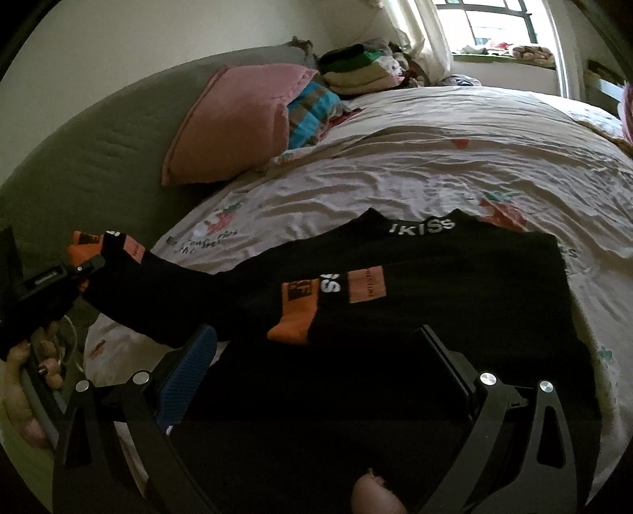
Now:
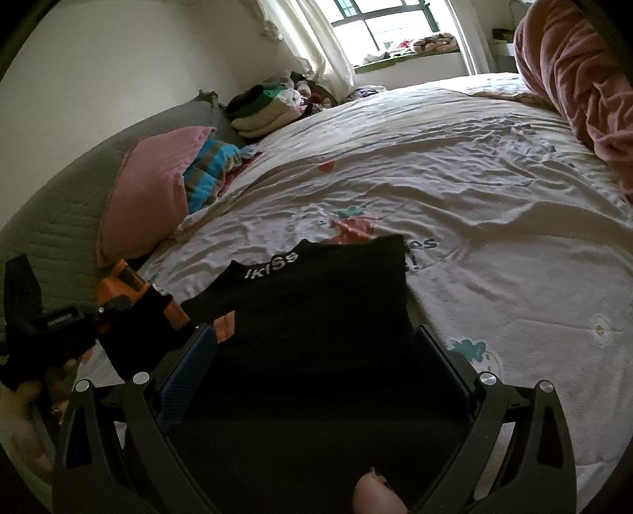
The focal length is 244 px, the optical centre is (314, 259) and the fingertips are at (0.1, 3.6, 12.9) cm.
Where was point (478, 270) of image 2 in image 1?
[605, 290]
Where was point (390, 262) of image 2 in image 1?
[554, 259]
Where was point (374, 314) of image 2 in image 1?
[548, 306]
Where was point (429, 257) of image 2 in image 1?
[573, 265]
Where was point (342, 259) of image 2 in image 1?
[508, 242]
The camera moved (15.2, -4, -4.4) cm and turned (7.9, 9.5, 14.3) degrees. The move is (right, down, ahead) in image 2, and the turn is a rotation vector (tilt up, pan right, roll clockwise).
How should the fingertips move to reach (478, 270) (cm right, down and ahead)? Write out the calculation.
Same point in image 1: (605, 290)
Lens distortion: too large to triangulate
Depth ≈ 21.6 cm
Right of the camera ≈ 17.4 cm
Down from the camera ≈ 1.1 cm
Offset = (right, down, depth) - fingertips = (17.4, 1.1, 21.6) - (0.1, 3.6, 12.9) = (17.3, -2.5, 8.7) cm
Between the fingers? no
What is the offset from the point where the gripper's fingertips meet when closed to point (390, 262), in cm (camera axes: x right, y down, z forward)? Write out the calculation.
Same point in image 1: (554, 259)
Lens distortion: too large to triangulate
Depth ≈ 26.3 cm
Right of the camera ≈ 8.5 cm
Down from the camera ≈ 0.3 cm
Offset = (right, down, depth) - fingertips = (8.5, 0.3, 26.3) - (0.1, 3.6, 12.9) = (8.4, -3.3, 13.4) cm
Between the fingers? no
